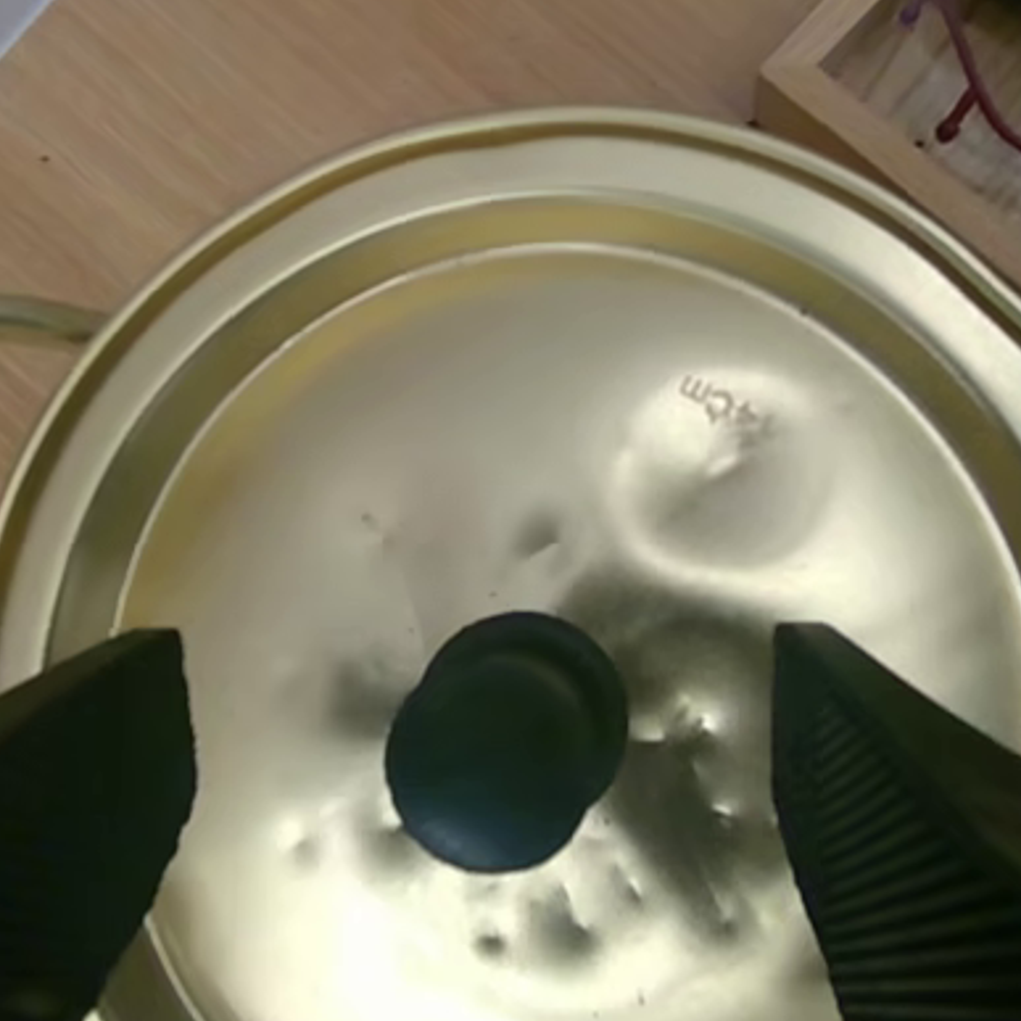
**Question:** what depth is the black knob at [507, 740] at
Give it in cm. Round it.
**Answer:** approx. 11 centimetres

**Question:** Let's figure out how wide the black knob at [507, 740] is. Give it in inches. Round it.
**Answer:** approx. 1 inch

